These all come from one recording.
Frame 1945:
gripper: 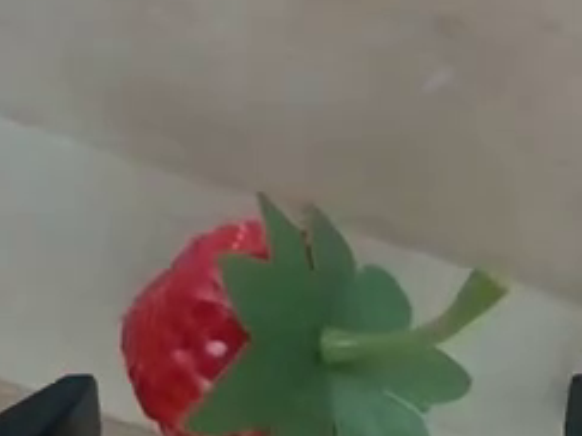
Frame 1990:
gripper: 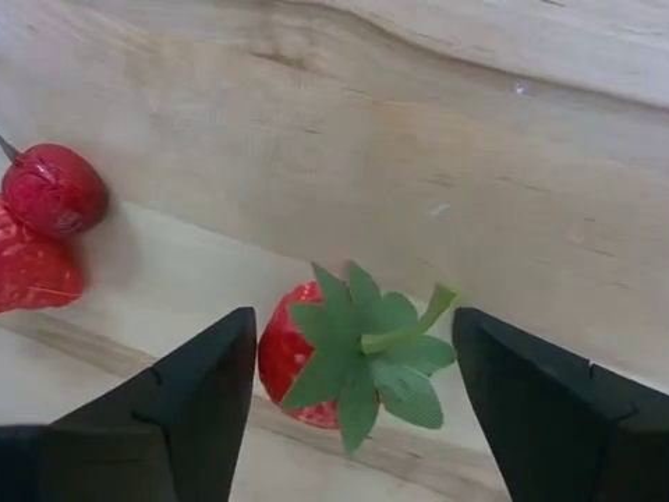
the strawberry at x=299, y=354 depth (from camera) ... 9 centimetres
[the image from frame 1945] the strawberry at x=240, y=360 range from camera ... 8 centimetres
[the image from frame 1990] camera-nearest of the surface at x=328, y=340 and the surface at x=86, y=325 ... The surface at x=328, y=340
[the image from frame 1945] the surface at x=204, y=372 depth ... 9 centimetres
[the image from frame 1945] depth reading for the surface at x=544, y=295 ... 11 centimetres
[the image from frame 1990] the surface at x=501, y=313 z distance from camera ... 11 centimetres
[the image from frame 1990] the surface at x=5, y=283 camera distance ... 11 centimetres
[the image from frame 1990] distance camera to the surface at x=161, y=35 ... 10 centimetres
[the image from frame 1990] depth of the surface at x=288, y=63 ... 10 centimetres
